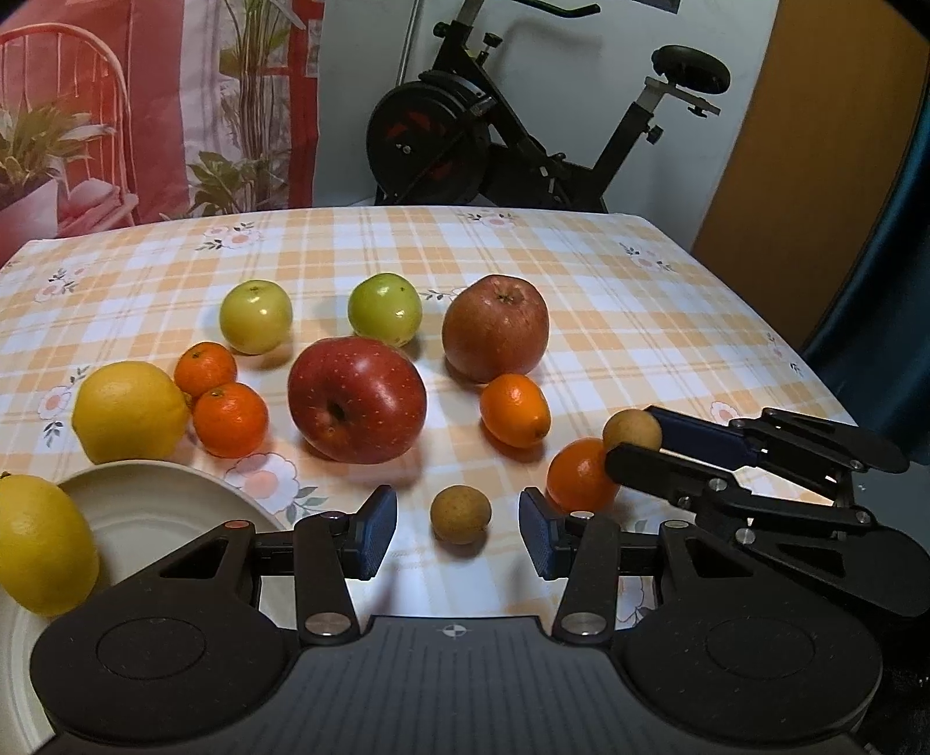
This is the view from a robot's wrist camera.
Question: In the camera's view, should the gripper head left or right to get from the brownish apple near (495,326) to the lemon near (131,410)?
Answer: left

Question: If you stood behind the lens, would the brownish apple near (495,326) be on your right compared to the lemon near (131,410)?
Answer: yes

